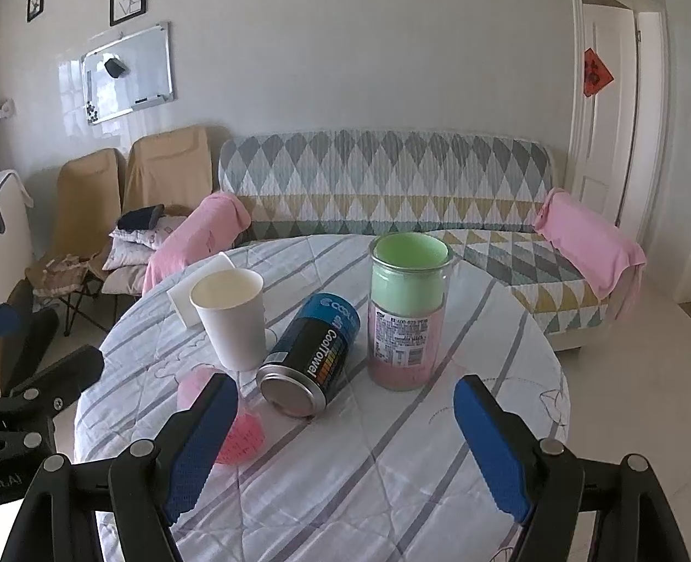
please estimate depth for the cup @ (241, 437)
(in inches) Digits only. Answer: 9.0
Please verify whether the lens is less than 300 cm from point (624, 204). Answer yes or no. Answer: yes
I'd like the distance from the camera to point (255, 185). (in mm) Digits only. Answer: 1373
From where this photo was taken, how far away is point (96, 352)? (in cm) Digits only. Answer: 12.0
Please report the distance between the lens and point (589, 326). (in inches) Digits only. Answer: 41.4
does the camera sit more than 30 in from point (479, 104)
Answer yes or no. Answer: yes
